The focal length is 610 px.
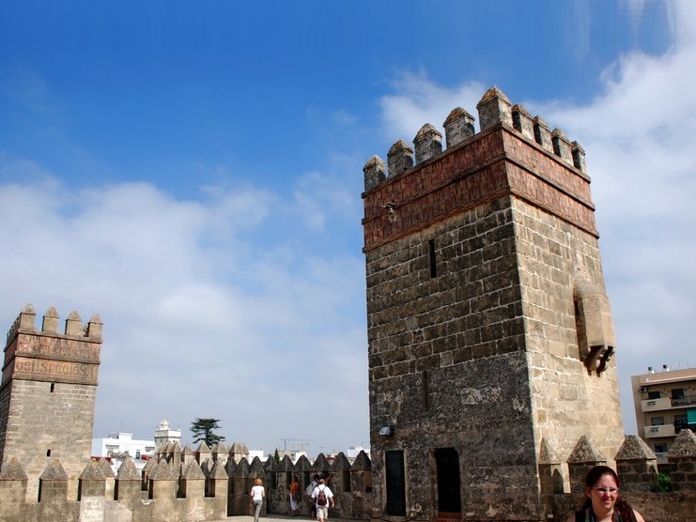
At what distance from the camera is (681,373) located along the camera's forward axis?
48.3 metres

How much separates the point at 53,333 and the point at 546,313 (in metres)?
18.4

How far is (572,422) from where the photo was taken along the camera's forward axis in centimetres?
1189

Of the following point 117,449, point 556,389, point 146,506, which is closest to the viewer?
point 556,389

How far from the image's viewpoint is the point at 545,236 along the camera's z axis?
12.9m

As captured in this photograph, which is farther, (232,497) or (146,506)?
(232,497)

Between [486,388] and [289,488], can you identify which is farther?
[289,488]

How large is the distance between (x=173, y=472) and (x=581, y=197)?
12035 mm

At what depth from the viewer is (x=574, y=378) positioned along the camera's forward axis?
1235cm

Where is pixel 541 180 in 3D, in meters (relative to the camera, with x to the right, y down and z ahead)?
(4.20, -1.74, 13.37)

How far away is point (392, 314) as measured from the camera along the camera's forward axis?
14.4 m

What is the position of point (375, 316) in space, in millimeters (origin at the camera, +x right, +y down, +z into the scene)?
(665, 1361, 14903)

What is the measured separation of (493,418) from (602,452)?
8.79ft

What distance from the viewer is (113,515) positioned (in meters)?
13.9

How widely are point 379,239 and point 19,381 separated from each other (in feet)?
48.5

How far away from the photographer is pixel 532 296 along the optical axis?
469 inches

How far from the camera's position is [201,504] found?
50.8 ft

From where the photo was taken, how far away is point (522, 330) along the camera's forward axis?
11.4m

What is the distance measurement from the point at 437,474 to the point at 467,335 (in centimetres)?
297

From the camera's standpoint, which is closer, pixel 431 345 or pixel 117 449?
pixel 431 345

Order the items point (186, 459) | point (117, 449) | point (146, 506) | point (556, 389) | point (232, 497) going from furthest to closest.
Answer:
point (117, 449)
point (186, 459)
point (232, 497)
point (146, 506)
point (556, 389)

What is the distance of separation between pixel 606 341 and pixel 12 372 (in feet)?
64.5

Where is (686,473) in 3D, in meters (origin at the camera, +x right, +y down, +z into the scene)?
(5.23, 3.29, 9.48)
